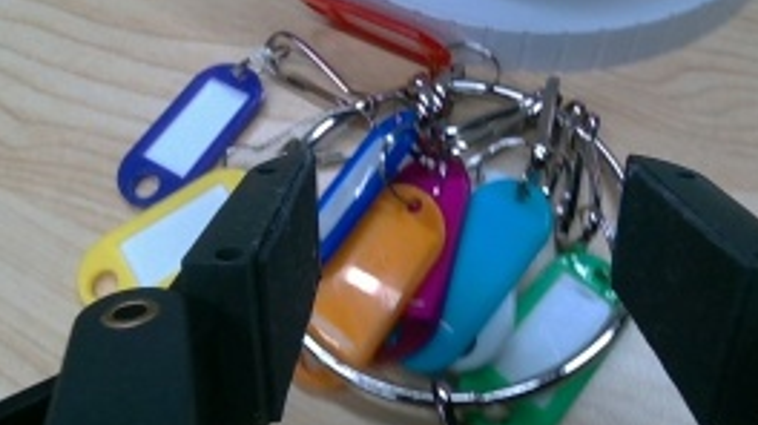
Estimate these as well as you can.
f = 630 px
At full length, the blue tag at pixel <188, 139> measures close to 2 inches.
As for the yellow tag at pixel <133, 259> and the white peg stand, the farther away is the white peg stand.
